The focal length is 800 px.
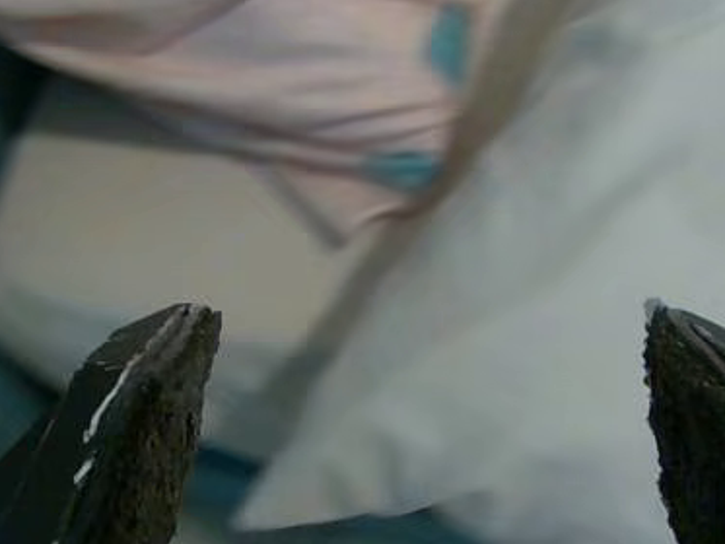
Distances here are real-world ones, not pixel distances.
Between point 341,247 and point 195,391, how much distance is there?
14.38 inches

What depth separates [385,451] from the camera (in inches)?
12.52

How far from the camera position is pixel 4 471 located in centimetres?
7.6

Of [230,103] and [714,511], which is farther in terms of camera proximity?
[230,103]

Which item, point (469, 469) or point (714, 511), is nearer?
point (714, 511)

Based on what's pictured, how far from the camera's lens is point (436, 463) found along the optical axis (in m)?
0.31

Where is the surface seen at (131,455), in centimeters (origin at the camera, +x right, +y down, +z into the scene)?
(-2.4, 1.9, 8.3)

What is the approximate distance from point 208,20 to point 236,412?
0.24 meters

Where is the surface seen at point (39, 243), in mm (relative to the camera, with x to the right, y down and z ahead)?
(-204, -18, 484)

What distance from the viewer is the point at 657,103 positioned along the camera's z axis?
314mm

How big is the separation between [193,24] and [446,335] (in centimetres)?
23.0

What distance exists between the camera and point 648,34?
33.2 centimetres

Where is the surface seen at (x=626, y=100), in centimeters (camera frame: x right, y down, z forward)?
(10.7, -7.0, 32.1)

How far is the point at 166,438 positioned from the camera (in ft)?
0.31

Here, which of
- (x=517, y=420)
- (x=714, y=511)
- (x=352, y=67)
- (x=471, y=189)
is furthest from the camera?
(x=352, y=67)

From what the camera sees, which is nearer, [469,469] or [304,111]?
[469,469]

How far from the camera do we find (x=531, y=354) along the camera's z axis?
295 millimetres

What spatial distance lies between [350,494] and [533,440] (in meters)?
0.09

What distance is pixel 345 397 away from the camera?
0.33m

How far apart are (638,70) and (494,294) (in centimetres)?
11.2

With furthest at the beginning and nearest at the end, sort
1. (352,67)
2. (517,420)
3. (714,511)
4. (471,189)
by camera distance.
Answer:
(352,67), (471,189), (517,420), (714,511)

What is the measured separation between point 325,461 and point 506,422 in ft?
0.27

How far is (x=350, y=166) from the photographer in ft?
1.55
